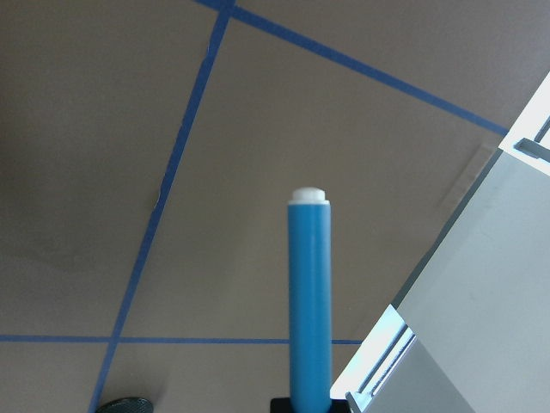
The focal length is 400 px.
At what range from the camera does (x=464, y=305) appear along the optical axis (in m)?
0.996

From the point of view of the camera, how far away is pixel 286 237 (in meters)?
0.452

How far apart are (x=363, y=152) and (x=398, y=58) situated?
0.097 m

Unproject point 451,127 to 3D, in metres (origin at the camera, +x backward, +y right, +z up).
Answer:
(-0.422, 0.188, 0.082)

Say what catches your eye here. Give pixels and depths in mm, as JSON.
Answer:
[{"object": "blue pen", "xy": [310, 301], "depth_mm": 123}]

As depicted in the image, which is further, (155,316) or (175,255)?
(155,316)

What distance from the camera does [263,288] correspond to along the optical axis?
0.487m

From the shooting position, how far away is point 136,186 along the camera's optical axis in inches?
14.39

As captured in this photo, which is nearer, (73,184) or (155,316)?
(73,184)

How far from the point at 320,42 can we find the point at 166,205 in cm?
20.5

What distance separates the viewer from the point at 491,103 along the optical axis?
41.7cm

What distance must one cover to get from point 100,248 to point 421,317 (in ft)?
3.148

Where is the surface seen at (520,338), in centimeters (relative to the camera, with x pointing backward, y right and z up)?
(-85.9, 53.4, -29.0)

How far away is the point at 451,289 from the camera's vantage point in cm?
103.4

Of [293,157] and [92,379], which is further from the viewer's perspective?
[92,379]

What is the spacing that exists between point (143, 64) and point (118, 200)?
12.9 centimetres

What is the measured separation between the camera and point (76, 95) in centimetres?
30.9

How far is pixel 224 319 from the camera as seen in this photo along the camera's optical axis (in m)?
0.500
